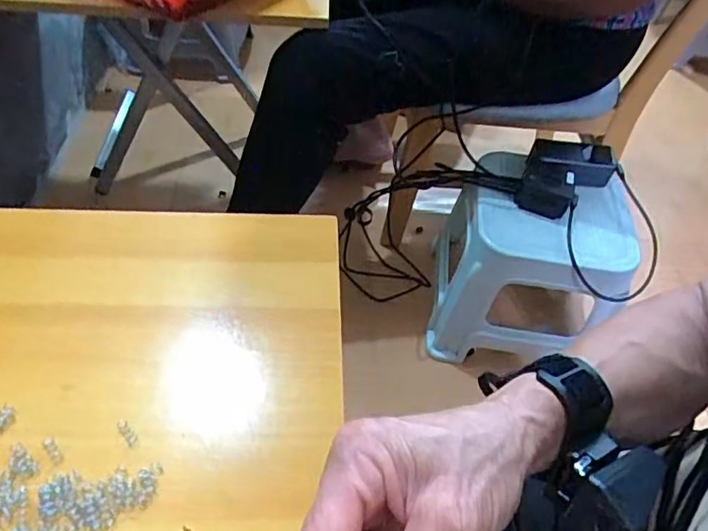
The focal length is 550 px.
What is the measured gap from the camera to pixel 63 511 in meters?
0.320

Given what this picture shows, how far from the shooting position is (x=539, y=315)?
1.059 m

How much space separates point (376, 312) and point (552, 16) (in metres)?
0.580

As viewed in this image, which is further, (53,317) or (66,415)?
(53,317)

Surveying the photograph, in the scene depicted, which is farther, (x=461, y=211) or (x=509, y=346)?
(x=461, y=211)

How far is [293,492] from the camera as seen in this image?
337 millimetres

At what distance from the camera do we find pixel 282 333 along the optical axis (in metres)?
0.415

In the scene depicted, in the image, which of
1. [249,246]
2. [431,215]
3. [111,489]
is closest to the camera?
[111,489]

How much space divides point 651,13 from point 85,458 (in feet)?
3.005

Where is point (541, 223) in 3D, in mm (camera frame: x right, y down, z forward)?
(291, -65, 857)

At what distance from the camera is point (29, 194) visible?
1088mm

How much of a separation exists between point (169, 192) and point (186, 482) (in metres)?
1.065

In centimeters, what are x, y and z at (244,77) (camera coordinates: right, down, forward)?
(-27.8, -47.4, 139.3)

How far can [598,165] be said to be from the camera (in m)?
0.901

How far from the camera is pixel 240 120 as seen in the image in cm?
145.0

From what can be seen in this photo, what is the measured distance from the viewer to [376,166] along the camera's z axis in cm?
127.1

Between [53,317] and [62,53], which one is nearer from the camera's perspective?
[53,317]

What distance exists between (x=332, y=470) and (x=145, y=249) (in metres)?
0.298

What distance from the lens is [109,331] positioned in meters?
0.404

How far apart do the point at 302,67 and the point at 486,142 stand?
0.616 metres

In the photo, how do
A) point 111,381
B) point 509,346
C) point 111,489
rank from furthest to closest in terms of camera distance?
point 509,346
point 111,381
point 111,489

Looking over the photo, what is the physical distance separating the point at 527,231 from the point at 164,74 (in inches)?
27.64

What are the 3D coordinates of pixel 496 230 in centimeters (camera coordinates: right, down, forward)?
(21.6, -5.3, 84.0)
